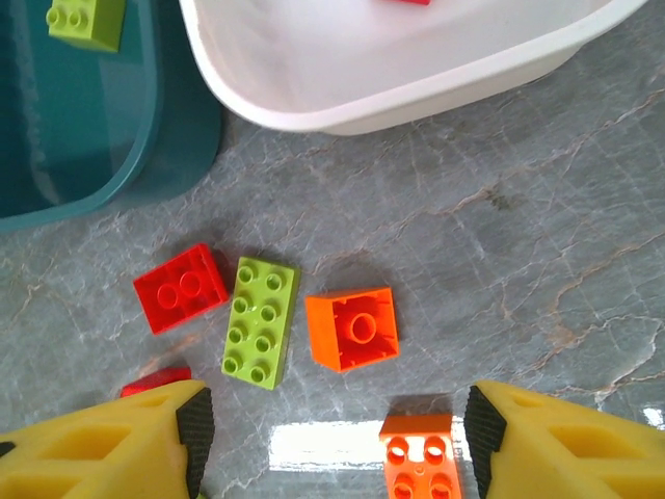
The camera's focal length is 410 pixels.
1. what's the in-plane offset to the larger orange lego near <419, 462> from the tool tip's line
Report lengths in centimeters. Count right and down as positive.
[+3.5, +8.7]
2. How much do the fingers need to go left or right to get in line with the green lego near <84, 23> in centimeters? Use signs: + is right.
-13.7
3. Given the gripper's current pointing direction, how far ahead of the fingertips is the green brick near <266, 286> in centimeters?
10.3
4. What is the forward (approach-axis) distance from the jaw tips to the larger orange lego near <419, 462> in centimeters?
4.7
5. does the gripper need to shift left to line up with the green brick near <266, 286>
Yes
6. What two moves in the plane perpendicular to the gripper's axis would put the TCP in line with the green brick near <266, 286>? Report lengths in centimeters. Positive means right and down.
[-3.5, +3.3]
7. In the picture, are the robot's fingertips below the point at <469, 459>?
No
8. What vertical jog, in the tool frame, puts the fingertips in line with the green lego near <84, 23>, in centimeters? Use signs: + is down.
-8.6
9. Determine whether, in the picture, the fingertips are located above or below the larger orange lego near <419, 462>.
Above
